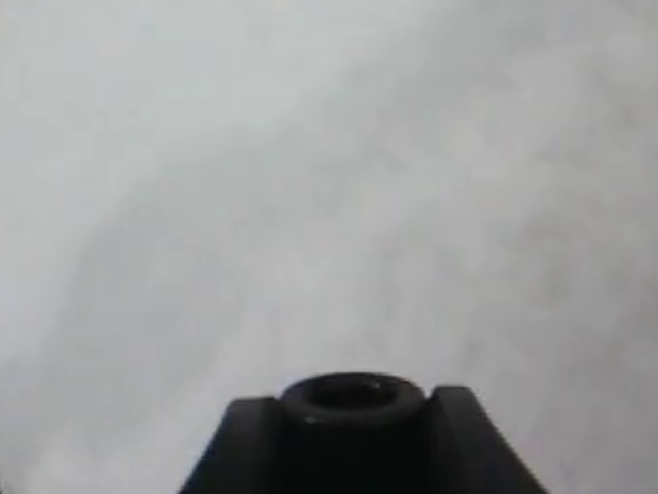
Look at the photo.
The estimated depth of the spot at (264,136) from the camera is 16.0 inches.
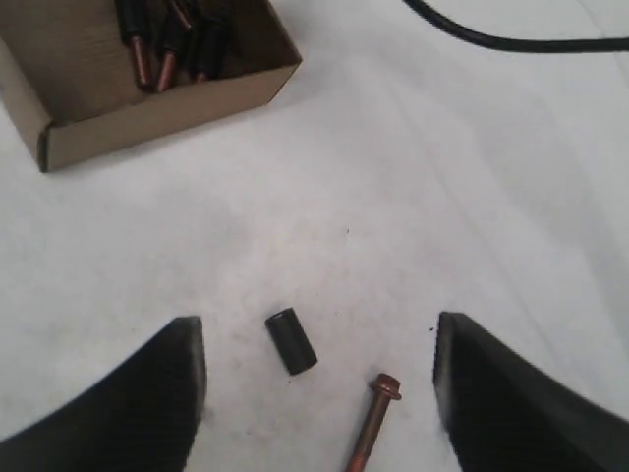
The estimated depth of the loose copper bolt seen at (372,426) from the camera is 11.2 inches.
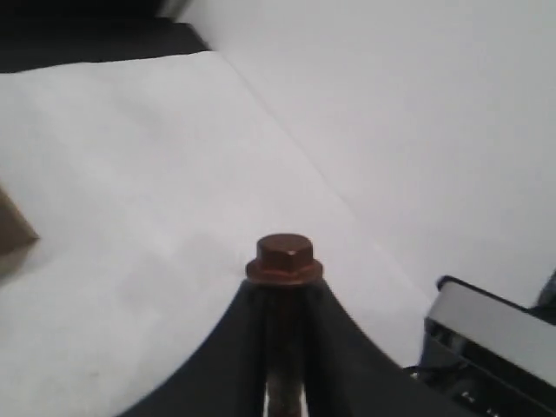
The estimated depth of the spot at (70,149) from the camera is 17.3 inches.
